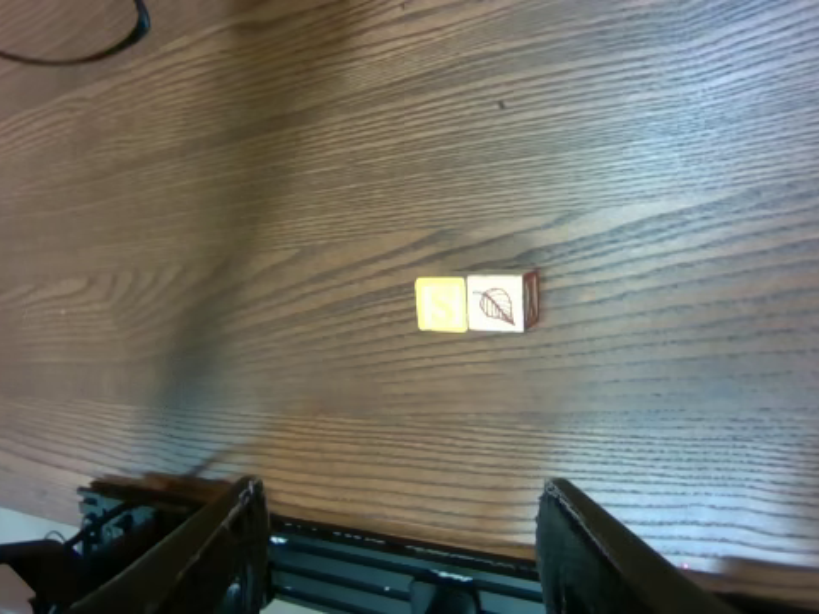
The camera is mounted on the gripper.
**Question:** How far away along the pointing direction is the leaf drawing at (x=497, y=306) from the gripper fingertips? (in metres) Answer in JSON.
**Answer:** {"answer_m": 0.190}

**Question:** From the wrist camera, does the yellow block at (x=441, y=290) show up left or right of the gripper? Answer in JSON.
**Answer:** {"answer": "right"}

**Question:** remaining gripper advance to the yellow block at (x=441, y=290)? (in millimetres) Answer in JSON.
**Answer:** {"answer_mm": 207}

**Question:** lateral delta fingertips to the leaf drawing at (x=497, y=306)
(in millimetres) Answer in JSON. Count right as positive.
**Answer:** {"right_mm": 49}

